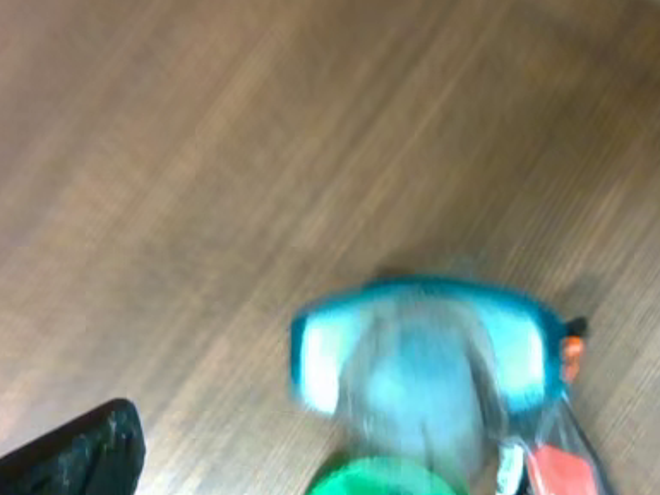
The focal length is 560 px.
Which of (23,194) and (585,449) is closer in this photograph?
(585,449)

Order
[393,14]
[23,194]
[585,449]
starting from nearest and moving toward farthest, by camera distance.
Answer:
[585,449] < [393,14] < [23,194]

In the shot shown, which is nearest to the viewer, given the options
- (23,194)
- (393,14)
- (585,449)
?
(585,449)

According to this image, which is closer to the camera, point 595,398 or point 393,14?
point 595,398

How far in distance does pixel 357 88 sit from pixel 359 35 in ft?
0.095

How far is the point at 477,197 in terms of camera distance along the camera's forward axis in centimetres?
27.0

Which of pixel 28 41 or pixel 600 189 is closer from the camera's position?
pixel 600 189

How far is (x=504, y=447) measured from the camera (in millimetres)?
255

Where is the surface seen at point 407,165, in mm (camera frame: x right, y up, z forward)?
(40, 42, 278)

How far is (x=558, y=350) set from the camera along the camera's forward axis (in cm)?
25.1

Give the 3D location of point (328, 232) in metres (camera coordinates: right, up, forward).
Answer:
(0.000, 0.008, 0.282)

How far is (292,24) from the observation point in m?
0.294

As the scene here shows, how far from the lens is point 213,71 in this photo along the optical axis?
11.79 inches

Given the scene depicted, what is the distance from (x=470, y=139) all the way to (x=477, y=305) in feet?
0.276

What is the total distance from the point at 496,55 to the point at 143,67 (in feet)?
0.610

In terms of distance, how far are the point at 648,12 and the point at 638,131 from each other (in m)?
0.064

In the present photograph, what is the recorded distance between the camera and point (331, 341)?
0.270 m

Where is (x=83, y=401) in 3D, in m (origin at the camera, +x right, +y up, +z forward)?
(-0.120, -0.076, 0.296)

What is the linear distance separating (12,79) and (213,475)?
23.2 cm

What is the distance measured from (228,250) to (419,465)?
0.139m

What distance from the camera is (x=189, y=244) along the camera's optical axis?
294 millimetres

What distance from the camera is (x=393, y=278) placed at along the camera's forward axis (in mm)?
275

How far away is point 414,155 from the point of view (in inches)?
10.93
